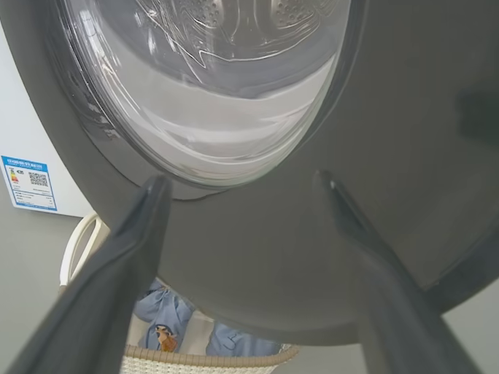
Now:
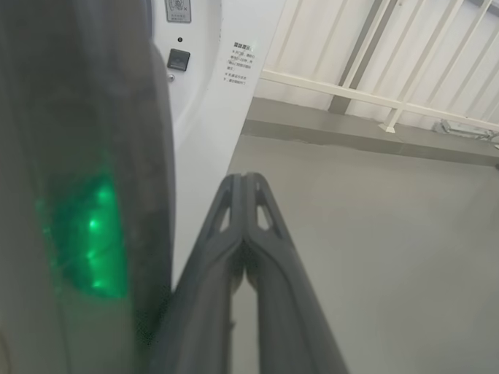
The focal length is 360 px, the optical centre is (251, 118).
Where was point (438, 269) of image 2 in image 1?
out of view
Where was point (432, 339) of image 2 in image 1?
out of view
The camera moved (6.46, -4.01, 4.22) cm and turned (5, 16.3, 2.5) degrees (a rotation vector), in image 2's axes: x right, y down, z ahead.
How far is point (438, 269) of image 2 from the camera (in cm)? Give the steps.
Match in image 1: out of view, so can't triangulate
Depth by eye ≈ 90.4 cm
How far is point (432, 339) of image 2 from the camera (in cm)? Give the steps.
Match in image 1: out of view, so can't triangulate
Depth by eye ≈ 70.9 cm
